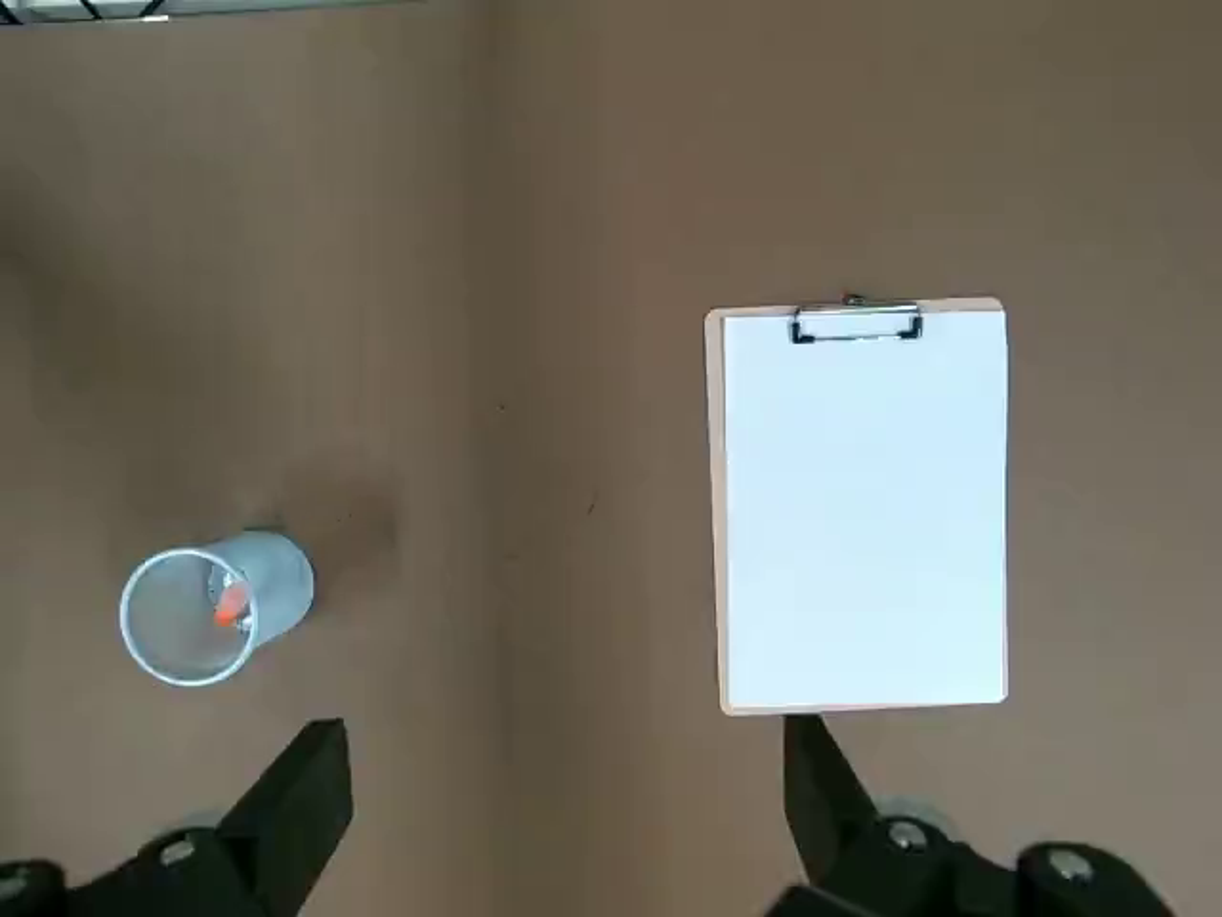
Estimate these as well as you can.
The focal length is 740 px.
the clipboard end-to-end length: 0.32 m
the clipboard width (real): 0.22 m
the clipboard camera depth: 0.56 m
